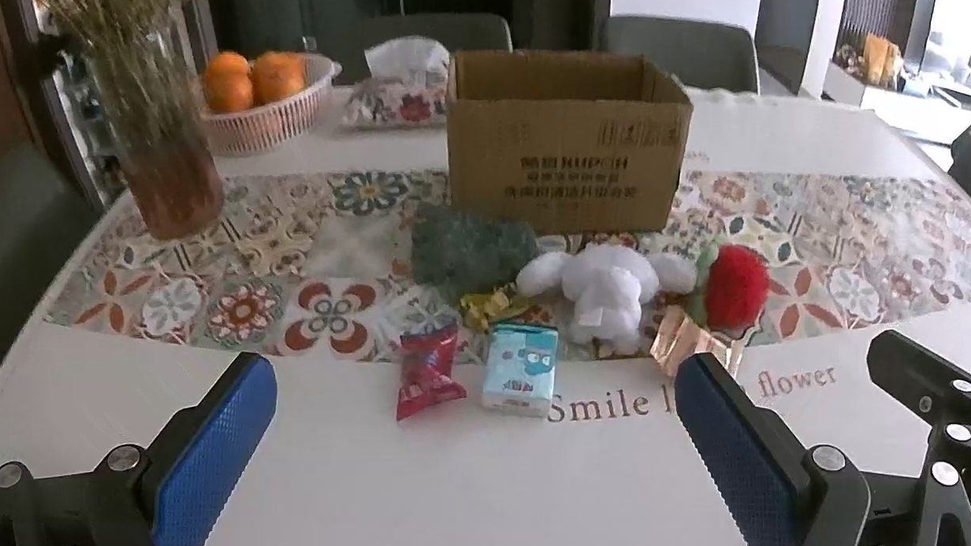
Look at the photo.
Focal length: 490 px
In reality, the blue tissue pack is 5.2 cm wide.
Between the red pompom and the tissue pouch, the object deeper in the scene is the tissue pouch.
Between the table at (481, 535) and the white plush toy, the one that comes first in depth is the table.
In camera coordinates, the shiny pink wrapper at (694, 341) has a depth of 34.5 cm.
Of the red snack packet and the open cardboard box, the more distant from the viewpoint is the open cardboard box.
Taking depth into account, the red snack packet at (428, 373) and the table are 12.4 cm apart.
